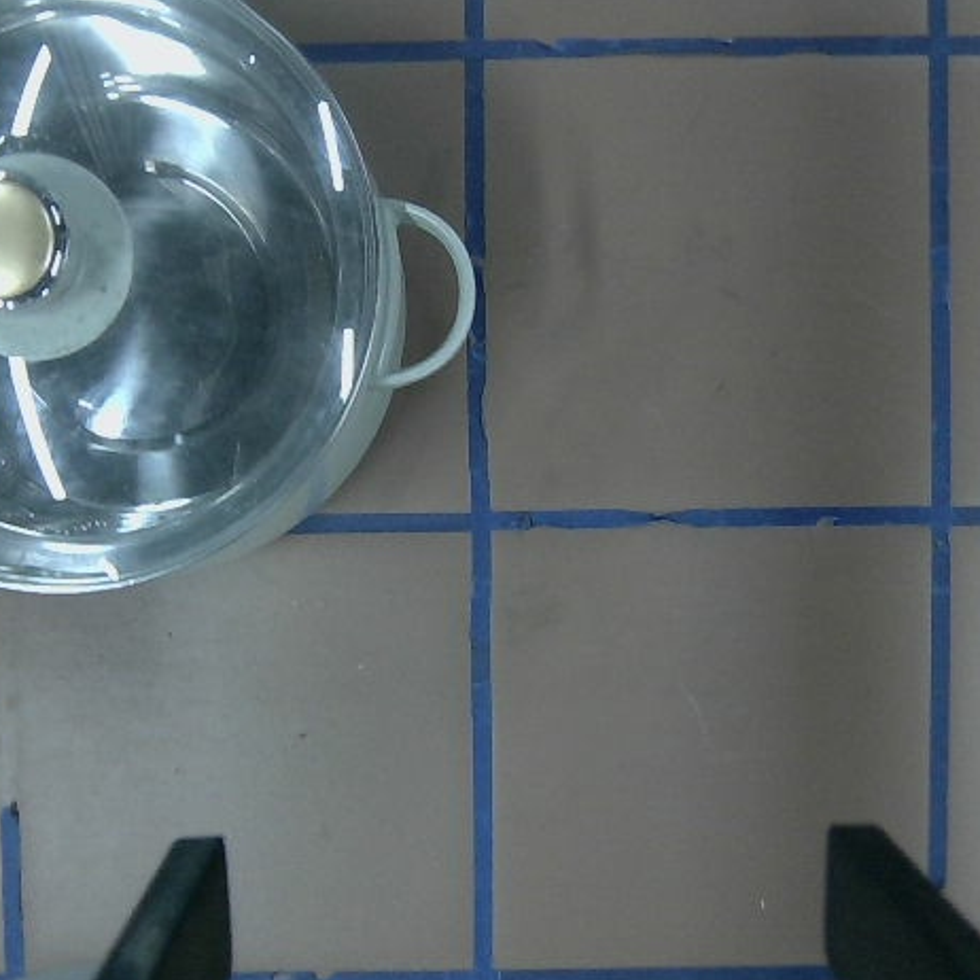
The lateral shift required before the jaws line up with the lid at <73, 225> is 13.3cm left.
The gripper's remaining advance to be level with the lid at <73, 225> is 17.1cm.
